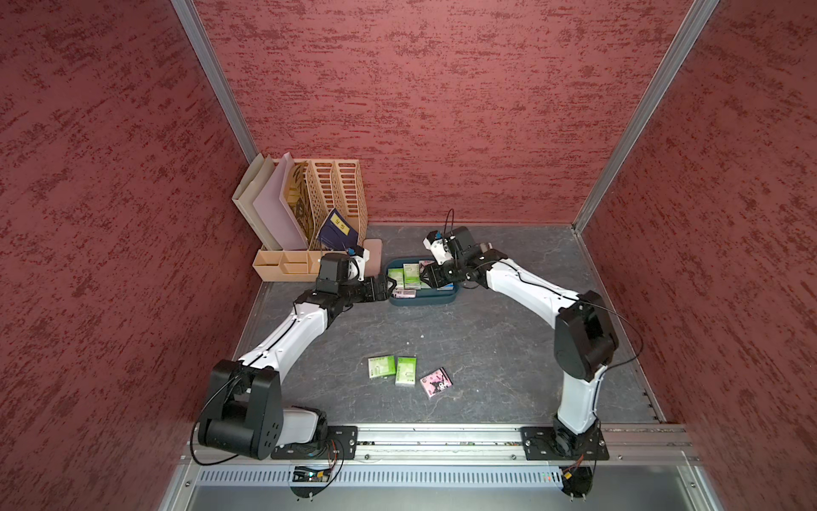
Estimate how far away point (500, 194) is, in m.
1.163
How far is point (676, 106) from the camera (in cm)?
81.0
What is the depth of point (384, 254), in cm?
113.9
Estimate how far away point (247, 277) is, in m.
1.016
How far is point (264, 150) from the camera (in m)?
1.018
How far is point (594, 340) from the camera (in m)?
0.522
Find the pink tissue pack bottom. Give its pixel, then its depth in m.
(439, 380), 0.828 m
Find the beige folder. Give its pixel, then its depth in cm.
(249, 188), 90.6 cm
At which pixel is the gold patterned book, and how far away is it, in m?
(296, 197), 1.018 m
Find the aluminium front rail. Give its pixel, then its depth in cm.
(649, 442), 77.5 cm
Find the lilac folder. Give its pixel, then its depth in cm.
(269, 203), 92.0 cm
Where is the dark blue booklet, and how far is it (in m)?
(335, 231), 1.068 m
